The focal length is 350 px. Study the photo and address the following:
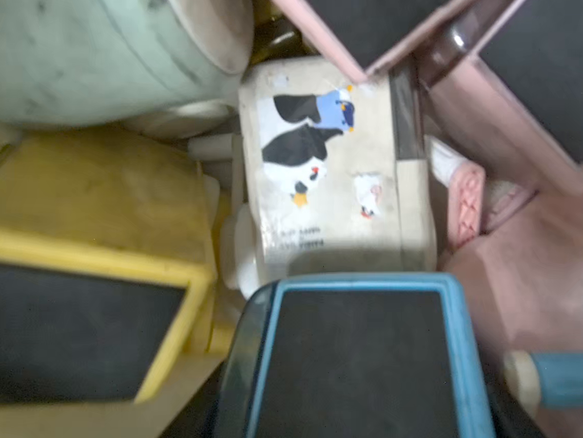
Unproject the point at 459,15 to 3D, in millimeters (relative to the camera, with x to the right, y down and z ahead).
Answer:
(44, -50, 80)

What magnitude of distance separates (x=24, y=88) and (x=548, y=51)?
0.420 feet

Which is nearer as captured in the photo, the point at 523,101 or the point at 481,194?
the point at 523,101

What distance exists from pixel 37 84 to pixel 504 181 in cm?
13.2

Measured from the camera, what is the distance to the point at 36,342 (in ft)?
0.300

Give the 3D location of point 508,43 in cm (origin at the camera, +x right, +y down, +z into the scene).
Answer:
(5.4, -4.1, 7.5)

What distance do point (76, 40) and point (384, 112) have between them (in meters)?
0.077

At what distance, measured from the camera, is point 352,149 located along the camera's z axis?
0.336 ft

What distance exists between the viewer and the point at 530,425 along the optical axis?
6.5 centimetres

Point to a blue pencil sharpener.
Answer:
[354, 365]

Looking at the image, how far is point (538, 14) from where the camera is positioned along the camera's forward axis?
7.2 centimetres

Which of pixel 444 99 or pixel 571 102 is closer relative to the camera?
pixel 571 102

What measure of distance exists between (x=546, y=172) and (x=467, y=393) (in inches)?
2.30

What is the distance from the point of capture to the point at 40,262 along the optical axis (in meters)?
0.085

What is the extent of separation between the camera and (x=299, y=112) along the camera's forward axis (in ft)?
0.342

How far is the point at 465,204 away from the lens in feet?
0.334

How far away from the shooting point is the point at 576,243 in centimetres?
9.0
